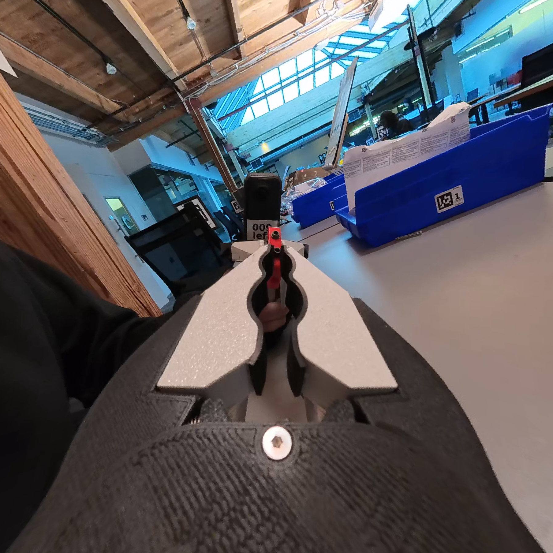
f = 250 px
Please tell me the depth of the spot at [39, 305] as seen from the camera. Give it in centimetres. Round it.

In camera coordinates, the spot at [39, 305] has a depth of 29 cm.

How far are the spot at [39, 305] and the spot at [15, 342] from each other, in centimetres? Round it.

The segment joining the spot at [39, 305] and the spot at [15, 342] has a length of 6 cm.

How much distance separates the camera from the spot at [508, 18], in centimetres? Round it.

In camera coordinates, the spot at [508, 18] has a depth of 426 cm.

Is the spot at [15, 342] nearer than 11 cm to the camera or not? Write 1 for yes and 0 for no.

0

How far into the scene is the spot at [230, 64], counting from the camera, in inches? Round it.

The depth of the spot at [230, 64] is 175 in.

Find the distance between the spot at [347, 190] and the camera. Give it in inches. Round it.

The spot at [347, 190] has a depth from the camera of 20 in.

